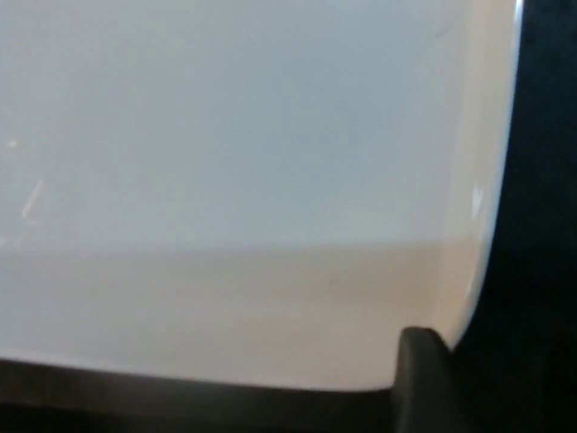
1. Say how far the spot at pixel (302, 23) is from the spot at pixel (172, 149). (Unit: m)
about 0.060 metres
2. am i right that the spot at pixel (540, 35) is further from camera than the spot at pixel (332, 337)
(Y/N)
N
3. How far back from the lens is the spot at pixel (172, 149)? (Unit: m)
about 0.188 metres
4. Camera-to-spot at pixel (430, 234) range? (Unit: m)
about 0.175 metres
5. Does the spot at pixel (530, 405) sit beyond the 0.078 metres mark from the camera? (Y/N)
Y
6. is the spot at pixel (392, 61) further away than 0.31 metres from cam
(Y/N)
N
7. For this image, determine the depth of the spot at pixel (302, 23). (Unit: m)
about 0.172 metres
